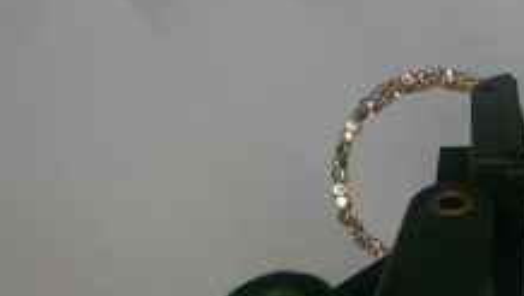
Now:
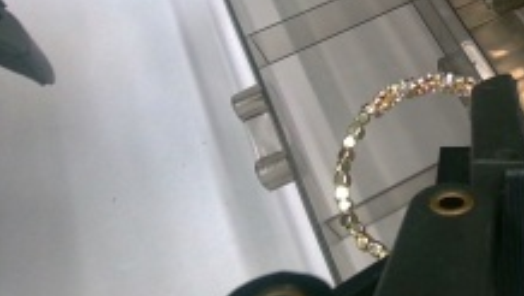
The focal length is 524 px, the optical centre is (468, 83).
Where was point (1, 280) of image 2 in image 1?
out of view
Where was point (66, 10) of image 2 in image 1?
out of view
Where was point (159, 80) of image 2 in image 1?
out of view
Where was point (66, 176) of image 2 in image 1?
out of view
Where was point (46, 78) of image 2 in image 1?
out of view
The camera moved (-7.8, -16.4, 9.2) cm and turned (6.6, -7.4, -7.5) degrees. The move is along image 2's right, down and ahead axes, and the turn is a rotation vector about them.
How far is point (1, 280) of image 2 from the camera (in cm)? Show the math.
Same point in image 1: out of view, so can't triangulate
Estimated depth: about 18.0 cm
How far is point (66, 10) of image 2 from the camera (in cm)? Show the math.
Same point in image 1: out of view, so can't triangulate
Estimated depth: about 24.1 cm
